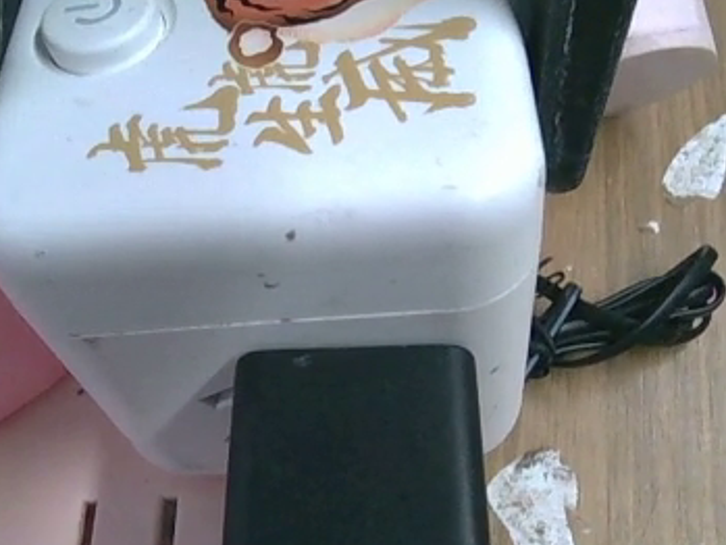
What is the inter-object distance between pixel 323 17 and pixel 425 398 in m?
0.039

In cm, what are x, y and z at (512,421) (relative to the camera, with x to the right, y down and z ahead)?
(1.9, 1.9, 10.4)

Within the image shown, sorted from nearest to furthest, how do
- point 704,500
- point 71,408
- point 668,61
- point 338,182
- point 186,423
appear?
point 338,182 → point 186,423 → point 71,408 → point 704,500 → point 668,61

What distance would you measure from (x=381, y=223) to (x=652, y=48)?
125mm

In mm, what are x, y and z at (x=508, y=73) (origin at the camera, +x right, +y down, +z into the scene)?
(14, -18, 78)

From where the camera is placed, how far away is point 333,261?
0.240 ft

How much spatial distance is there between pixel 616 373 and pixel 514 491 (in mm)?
35

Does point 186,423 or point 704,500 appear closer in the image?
point 186,423

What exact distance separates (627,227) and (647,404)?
0.139 ft

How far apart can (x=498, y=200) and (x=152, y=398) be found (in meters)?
0.047

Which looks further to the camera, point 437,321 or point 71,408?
point 71,408

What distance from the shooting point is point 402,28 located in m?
0.081

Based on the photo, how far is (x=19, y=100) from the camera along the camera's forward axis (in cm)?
8.1

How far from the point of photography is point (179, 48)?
8.2cm

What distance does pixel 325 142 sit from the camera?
7.4 centimetres

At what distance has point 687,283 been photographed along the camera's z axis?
0.565ft

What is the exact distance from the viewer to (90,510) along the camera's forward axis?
122 millimetres

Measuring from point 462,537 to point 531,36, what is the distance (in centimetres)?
5.0

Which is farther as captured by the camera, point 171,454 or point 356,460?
point 171,454

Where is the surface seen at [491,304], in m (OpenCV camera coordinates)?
(0.013, 0.003, 0.080)

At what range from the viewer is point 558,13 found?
0.081 metres

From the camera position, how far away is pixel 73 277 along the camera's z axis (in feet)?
0.243

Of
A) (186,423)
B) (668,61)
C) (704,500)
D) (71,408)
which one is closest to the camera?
(186,423)
